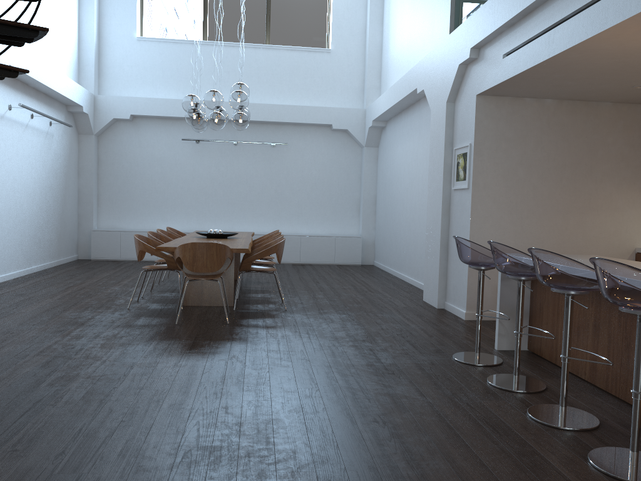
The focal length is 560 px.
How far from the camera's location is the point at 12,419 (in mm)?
3039

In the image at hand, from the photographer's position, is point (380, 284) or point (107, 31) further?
point (107, 31)

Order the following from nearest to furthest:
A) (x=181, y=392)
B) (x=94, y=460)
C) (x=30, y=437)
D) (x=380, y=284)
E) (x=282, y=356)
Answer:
1. (x=94, y=460)
2. (x=30, y=437)
3. (x=181, y=392)
4. (x=282, y=356)
5. (x=380, y=284)

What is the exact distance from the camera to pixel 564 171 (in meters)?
6.28

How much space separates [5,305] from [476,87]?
5798 millimetres

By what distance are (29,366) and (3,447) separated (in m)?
1.43

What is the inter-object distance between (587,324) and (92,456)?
11.1 ft

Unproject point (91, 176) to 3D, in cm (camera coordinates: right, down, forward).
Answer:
(-467, -130, 1134)

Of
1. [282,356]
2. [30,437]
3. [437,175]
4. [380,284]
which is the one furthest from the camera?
[380,284]

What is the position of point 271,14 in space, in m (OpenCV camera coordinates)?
(-1.08, -4.95, 12.18)

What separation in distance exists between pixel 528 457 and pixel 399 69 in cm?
866

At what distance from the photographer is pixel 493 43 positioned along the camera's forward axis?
5.68 meters

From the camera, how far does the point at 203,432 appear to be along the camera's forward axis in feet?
9.68

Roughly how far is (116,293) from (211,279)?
7.44 ft

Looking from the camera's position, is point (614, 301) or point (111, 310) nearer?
point (614, 301)

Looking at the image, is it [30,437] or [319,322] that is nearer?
[30,437]

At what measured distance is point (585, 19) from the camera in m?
4.08

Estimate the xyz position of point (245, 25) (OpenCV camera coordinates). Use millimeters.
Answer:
(-1634, -4684, 12127)

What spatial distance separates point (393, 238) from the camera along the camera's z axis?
34.3 ft

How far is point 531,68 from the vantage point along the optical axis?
493cm

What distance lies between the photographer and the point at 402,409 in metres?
3.39

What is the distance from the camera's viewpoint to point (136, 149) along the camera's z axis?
38.4 ft

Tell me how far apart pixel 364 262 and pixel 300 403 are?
28.7 feet
